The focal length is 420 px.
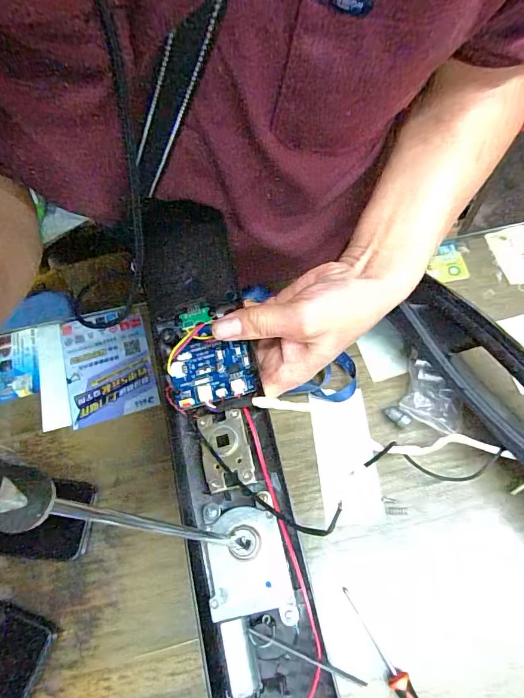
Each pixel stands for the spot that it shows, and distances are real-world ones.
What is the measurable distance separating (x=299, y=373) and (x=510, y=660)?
307 mm

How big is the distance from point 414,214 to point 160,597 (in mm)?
392

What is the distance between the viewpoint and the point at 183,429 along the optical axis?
298mm

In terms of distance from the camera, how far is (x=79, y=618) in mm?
361

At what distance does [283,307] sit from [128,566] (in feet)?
0.96

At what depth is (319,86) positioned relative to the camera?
0.23 meters

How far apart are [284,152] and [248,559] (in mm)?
254

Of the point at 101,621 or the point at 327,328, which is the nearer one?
the point at 327,328

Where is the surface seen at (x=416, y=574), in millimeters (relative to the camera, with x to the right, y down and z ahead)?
(141, 208, 358)

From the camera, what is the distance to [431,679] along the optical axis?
0.32 meters

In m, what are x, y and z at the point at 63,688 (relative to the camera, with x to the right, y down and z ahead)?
(-0.176, 0.302, 0.337)

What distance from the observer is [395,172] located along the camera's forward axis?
0.33 metres

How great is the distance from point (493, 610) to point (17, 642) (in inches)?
16.70

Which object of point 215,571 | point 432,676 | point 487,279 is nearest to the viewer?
point 215,571

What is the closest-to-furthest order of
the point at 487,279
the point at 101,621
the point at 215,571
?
the point at 215,571, the point at 101,621, the point at 487,279

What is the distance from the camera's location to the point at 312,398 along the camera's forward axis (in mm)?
437

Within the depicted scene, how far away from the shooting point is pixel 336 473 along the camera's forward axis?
0.41 meters

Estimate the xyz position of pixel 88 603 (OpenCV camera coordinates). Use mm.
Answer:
(-163, 241, 367)

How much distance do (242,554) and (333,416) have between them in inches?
8.41

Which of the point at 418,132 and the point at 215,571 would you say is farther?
the point at 418,132

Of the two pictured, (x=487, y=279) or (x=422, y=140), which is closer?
(x=422, y=140)

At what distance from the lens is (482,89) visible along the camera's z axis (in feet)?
1.02

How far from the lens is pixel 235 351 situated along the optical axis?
31.2 cm
